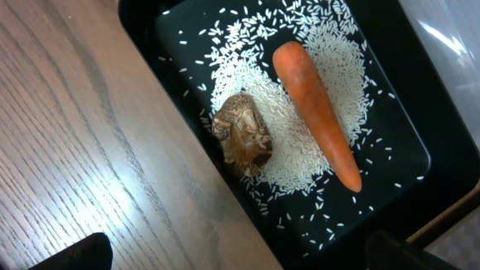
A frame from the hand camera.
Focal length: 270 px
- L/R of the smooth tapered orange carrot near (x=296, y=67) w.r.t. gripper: right
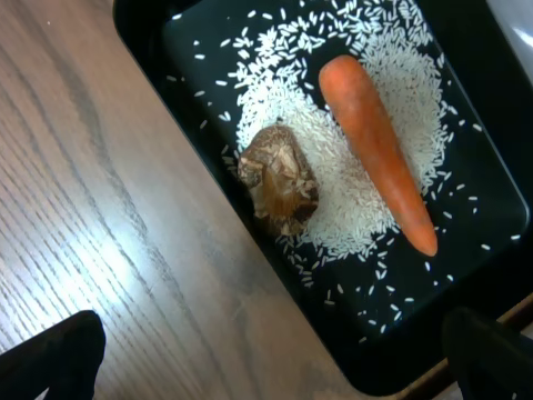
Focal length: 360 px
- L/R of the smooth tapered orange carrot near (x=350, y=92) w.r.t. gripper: right
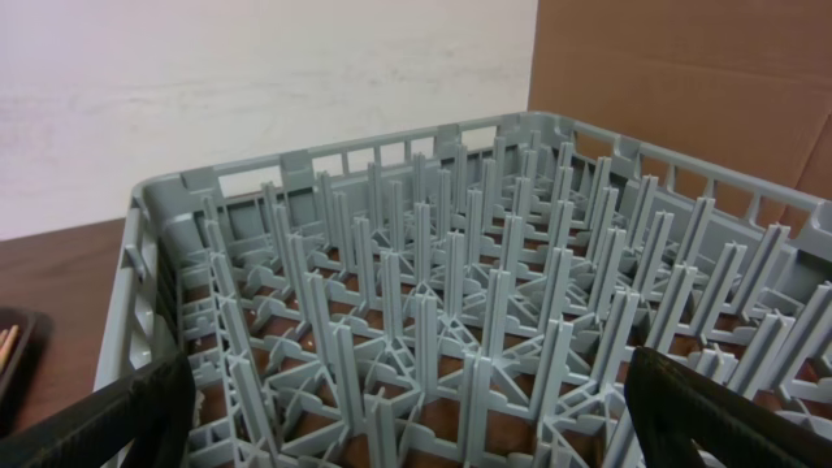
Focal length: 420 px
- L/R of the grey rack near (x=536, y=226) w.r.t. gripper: right
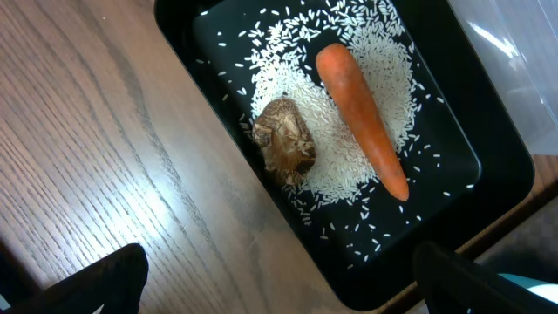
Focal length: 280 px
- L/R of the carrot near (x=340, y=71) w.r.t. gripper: right
